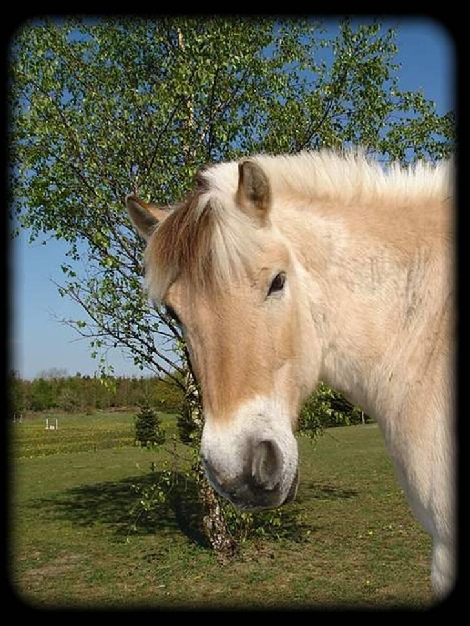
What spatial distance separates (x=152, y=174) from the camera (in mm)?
8289

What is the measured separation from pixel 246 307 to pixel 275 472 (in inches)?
28.0

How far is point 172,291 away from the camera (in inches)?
107

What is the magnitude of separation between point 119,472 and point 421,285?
2184 cm

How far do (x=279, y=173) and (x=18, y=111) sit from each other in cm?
699

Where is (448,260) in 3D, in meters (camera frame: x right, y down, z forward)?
(0.97, -0.24, 2.53)

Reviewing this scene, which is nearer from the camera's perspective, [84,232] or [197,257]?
[197,257]

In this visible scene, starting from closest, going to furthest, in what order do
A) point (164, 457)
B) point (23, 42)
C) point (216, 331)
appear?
point (216, 331) < point (23, 42) < point (164, 457)

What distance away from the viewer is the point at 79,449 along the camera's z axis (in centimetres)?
3756

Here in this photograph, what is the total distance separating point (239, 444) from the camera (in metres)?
2.28

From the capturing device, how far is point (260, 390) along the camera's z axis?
2402mm

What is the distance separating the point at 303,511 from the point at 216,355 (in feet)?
39.1

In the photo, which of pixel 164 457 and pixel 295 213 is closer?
pixel 295 213

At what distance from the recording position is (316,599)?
7793mm

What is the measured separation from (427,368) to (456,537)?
68cm

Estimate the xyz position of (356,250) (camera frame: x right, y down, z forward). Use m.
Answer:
(0.59, -0.31, 2.72)

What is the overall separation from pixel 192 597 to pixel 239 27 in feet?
27.2

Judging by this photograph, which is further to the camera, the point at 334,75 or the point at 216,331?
the point at 334,75

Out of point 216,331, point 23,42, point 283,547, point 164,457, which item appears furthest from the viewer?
point 164,457

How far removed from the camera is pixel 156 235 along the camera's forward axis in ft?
9.28

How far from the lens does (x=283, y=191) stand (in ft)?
9.57

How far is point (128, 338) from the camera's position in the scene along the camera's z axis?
9188 mm

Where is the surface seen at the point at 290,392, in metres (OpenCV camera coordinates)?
(0.25, 0.36, 2.57)
